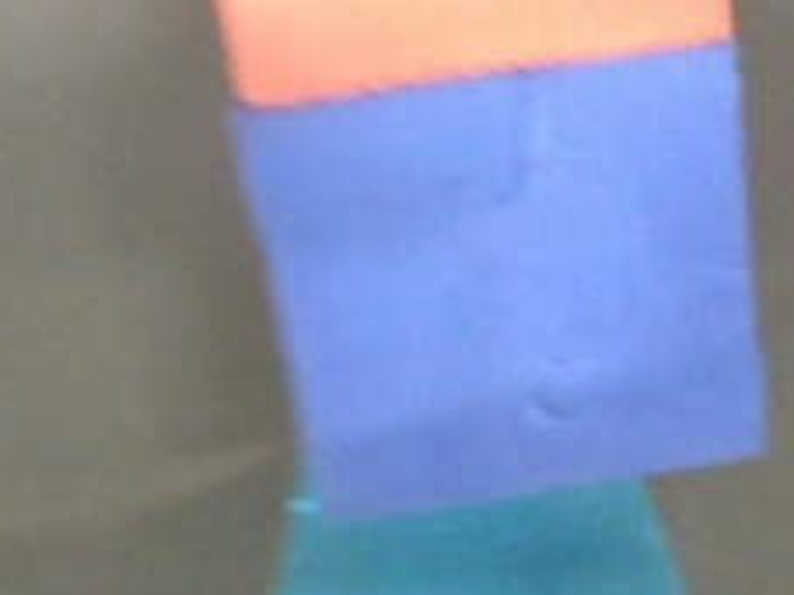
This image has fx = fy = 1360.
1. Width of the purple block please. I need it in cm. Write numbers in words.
six centimetres
